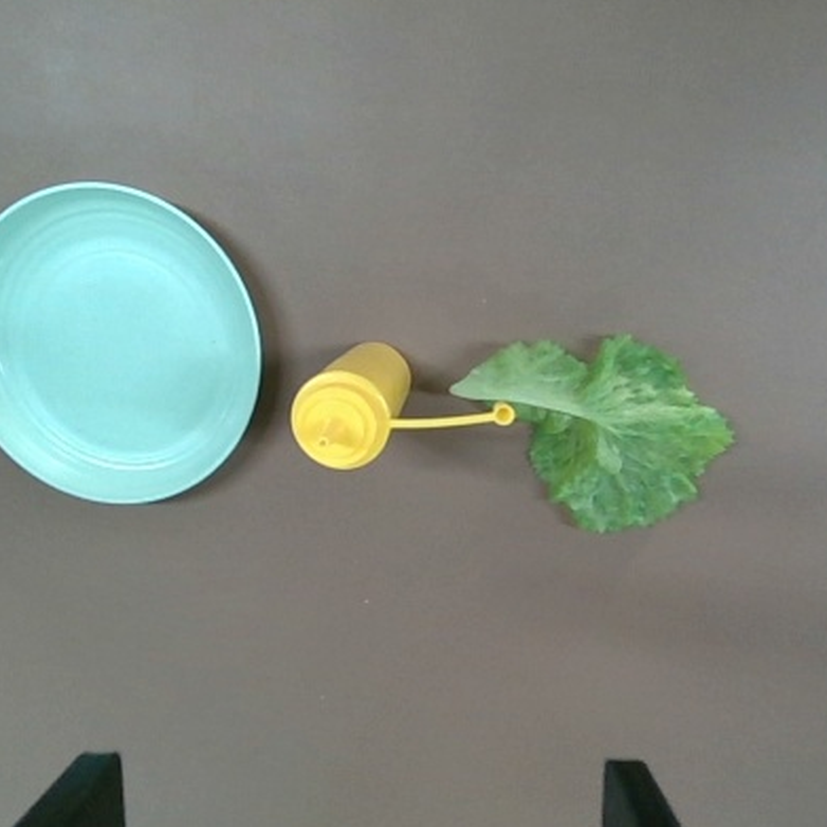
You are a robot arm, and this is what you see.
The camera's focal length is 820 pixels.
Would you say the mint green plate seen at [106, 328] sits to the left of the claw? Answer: Yes.
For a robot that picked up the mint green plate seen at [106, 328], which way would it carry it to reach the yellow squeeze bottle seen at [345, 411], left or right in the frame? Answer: right
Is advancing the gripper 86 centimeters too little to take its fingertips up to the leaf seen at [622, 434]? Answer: No.
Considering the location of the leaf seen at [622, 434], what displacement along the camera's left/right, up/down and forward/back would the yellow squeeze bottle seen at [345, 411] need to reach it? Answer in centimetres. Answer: right by 16, down by 0, forward by 12
